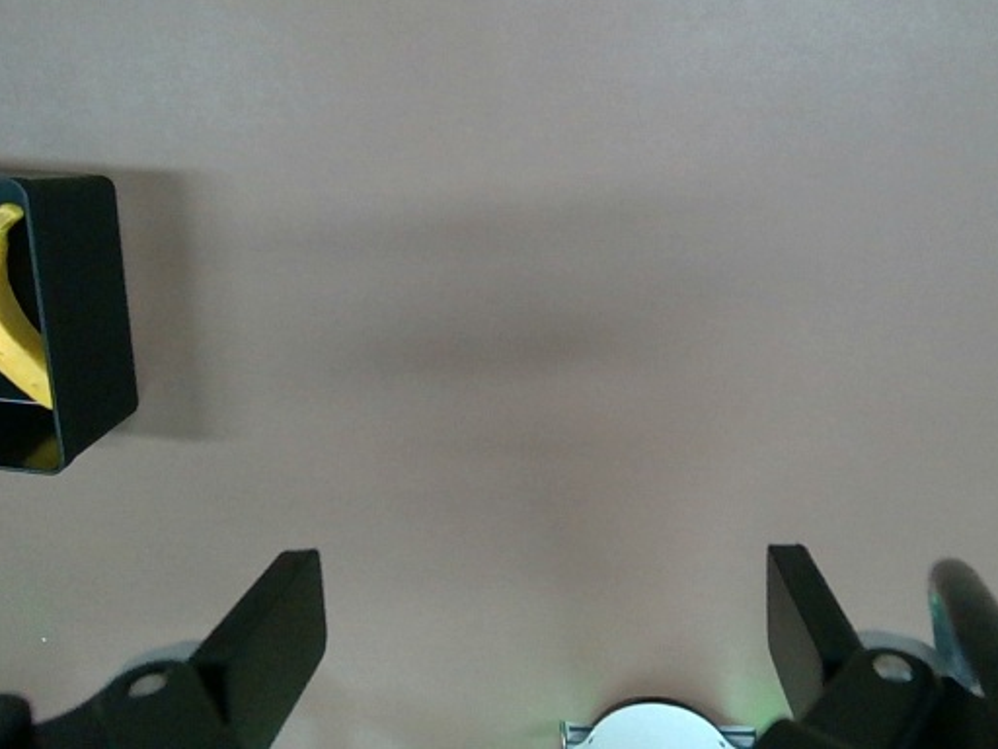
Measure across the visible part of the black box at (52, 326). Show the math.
Actual size: about 23.7 cm
Edge pixels: (52, 174), (52, 471)
Size in pixels = 471 - 174 = 297 px
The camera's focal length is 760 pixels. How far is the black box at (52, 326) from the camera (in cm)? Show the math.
Distance from the camera = focal length * actual size / size in pixels = 760 * 23.7 / 297 = 60.6 cm
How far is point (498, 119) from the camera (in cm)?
60.0
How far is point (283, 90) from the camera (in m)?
0.61
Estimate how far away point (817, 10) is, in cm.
55.4
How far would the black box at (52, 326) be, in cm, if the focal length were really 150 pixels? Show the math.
Distance from the camera = focal length * actual size / size in pixels = 150 * 23.7 / 297 = 12.0 cm
